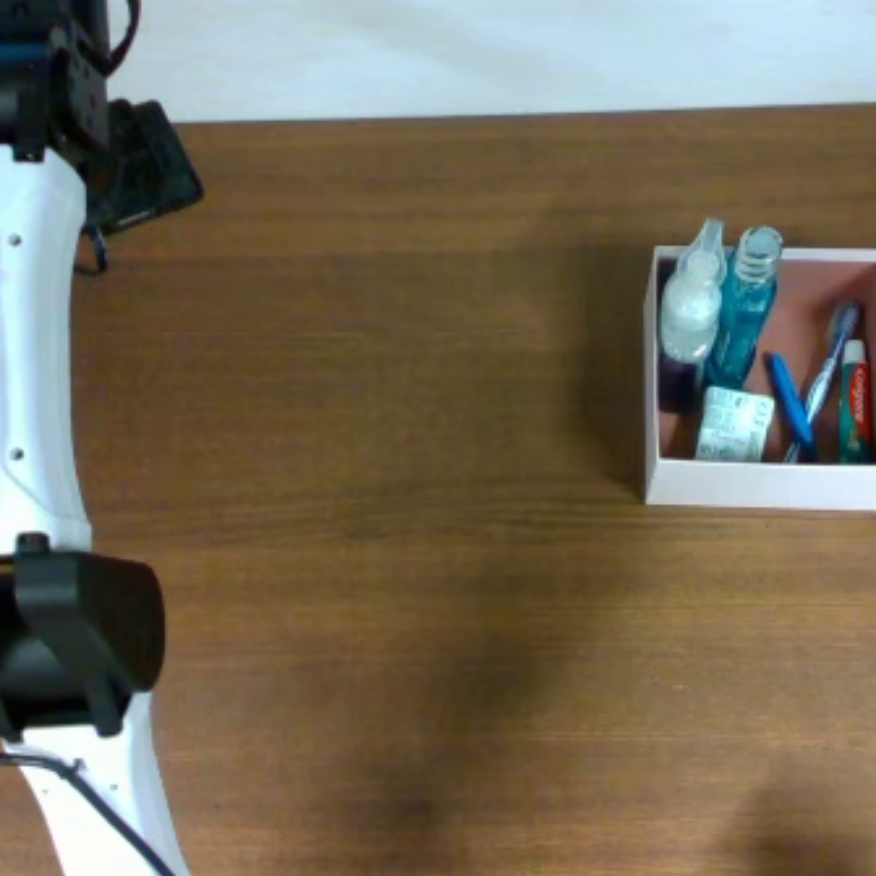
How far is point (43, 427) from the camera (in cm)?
50.9
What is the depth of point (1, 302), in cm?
50.7
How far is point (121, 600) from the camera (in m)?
0.536
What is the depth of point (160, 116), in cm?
74.0
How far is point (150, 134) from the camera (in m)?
0.738
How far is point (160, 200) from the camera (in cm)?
71.3
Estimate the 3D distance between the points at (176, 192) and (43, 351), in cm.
25.0
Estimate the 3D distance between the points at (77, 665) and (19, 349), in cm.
14.1
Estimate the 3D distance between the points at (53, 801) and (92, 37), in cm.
38.5
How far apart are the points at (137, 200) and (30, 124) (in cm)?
19.4
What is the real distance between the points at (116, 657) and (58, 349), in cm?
14.0
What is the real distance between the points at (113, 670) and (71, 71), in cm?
26.9
